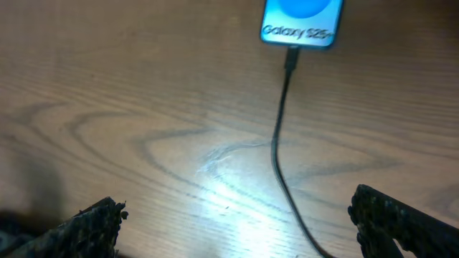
<question>how much left or right till im lined up with the phone located at [300, 21]</question>
<answer>right: 7.2 centimetres</answer>
<question>What's the remaining forward stroke to the phone located at [300, 21]?</question>
<answer>approx. 18.4 centimetres</answer>
